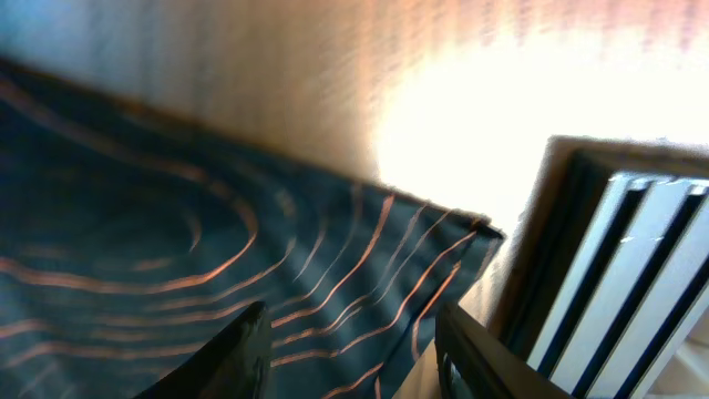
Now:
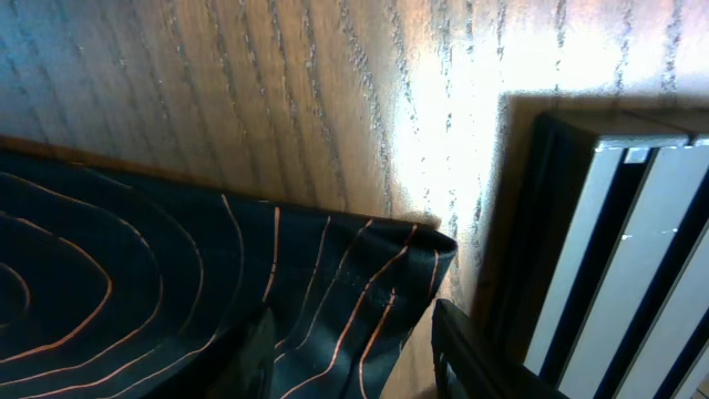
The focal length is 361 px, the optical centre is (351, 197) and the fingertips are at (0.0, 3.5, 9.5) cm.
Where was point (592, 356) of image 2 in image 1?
[588, 336]
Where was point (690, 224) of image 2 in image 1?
[670, 235]
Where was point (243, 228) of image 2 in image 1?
[362, 209]
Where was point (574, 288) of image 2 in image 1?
[584, 278]
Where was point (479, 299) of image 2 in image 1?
[510, 282]
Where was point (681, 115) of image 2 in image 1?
[670, 161]
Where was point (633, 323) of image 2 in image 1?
[621, 310]
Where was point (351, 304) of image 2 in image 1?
[421, 273]
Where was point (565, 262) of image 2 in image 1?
[581, 256]
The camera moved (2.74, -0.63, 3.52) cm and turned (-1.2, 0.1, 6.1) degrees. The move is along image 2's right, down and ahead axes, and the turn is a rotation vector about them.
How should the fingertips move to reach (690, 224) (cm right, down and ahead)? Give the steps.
In image 1: (670, 235)
Lens distortion: small
With the camera's turn undone = (670, 235) rotated by (1.2, -0.1, -6.1) degrees = (670, 193)
Parallax in y = 193 − 224 = -31 px
Pixels from centre = 193 − 197 = -4 px
Depth = (focal length × move down − pixels from centre × move ahead) / parallax = (361 × (-0.63) − (-4) × 3.52) / (-31) = (-227.43 − (-14.08)) / (-31) = -213.35 / (-31) = 6.9 cm
Right of the camera = (x − centre x) × depth / focal length = (690 − 351) × 6.9 / 361 = 6.5 cm
Down from the camera = (y − centre y) × depth / focal length = (224 − 197) × 6.9 / 361 = 0.5 cm
From the fingertips = (right, down, depth) − fingertips = (6.5, 0.5, 6.9) − (0.0, 3.5, 9.5) = (6.5, -3.0, -2.6) cm
Between the fingers? no
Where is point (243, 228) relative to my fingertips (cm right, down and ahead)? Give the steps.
In image 1: (362, 209)
Lens distortion: small
With the camera's turn undone = (362, 209) rotated by (1.2, -0.1, -6.1) degrees = (362, 200)
Parallax in x = 362 − 243 = 119 px
Pixels from centre = 362 − 351 = 11 px
Depth = (focal length × move right − pixels from centre × move ahead) / parallax = (361 × 2.74 − 11 × 3.52) / 119 = (989.14 − 38.72) / 119 = 950.42 / 119 = 8.0 cm
Right of the camera = (x − centre x) × depth / focal length = (243 − 351) × 8.0 / 361 = -2.4 cm
Down from the camera = (y − centre y) × depth / focal length = (228 − 197) × 8.0 / 361 = 0.7 cm
From the fingertips = (right, down, depth) − fingertips = (-2.4, 0.7, 8.0) − (0.0, 3.5, 9.5) = (-2.4, -2.8, -1.5) cm
Between the fingers? no
